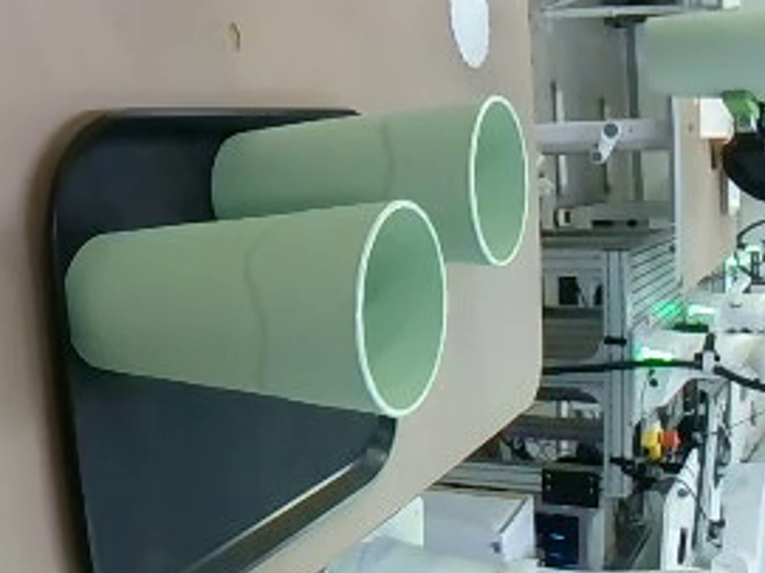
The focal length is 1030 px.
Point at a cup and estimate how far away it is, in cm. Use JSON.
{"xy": [458, 162], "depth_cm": 47.0}
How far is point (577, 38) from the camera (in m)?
4.228
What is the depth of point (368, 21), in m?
0.709
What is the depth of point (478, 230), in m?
0.478
